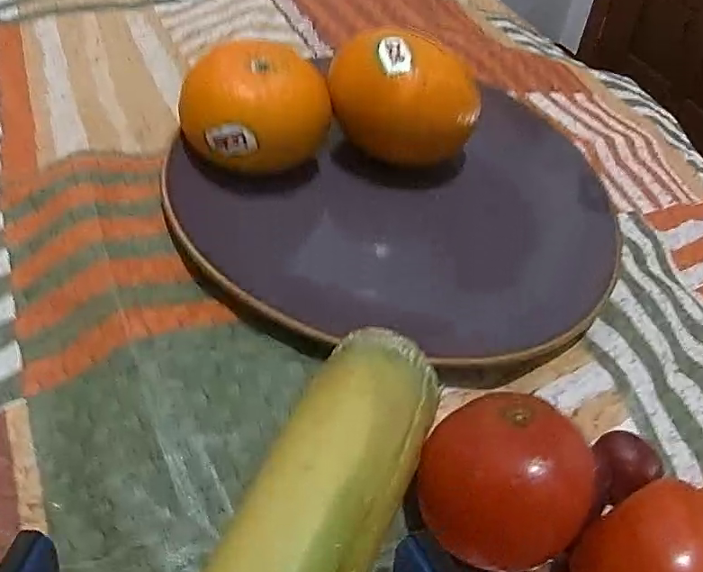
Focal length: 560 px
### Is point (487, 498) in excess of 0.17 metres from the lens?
No.

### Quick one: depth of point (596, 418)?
Its depth is about 17.4 centimetres.

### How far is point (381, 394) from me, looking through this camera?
Close to 13.4 centimetres.

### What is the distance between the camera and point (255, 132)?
I'd estimate 20.5 centimetres.

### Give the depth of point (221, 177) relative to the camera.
Somewhere near 22.1 centimetres.

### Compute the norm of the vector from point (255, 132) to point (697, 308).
Roughly 21.0 centimetres.

